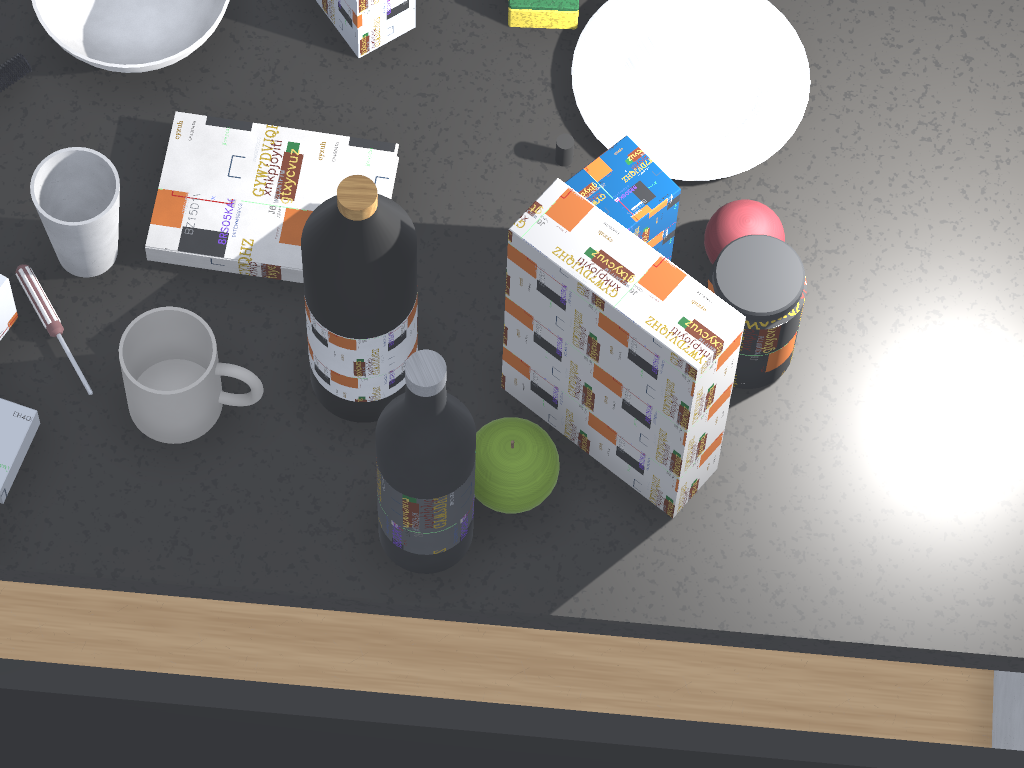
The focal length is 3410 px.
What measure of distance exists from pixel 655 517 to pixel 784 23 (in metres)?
0.47

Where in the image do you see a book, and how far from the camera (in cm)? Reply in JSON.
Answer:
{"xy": [252, 192], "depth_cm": 283.6}

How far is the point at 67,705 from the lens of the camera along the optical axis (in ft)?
7.11

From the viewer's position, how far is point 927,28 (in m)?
2.95

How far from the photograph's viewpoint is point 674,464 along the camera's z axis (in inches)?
104.57

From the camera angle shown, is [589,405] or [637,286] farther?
[589,405]

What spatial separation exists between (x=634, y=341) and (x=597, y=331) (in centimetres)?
4.4

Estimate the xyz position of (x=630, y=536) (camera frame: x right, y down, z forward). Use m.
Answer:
(0.095, 0.122, 2.736)

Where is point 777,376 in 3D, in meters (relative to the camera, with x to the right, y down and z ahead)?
(0.217, -0.006, 2.787)

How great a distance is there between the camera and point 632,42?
9.601ft

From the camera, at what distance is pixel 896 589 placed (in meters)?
2.72

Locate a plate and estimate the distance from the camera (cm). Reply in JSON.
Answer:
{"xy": [692, 82], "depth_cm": 291.3}

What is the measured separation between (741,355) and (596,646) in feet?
2.76

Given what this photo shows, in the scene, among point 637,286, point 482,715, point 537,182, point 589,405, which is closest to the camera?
point 482,715

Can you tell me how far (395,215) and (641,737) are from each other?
0.57 metres

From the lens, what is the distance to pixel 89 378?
278.5cm

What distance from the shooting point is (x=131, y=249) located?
111.68 inches

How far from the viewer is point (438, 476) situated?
255.0 centimetres

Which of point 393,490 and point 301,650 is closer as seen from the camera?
point 393,490
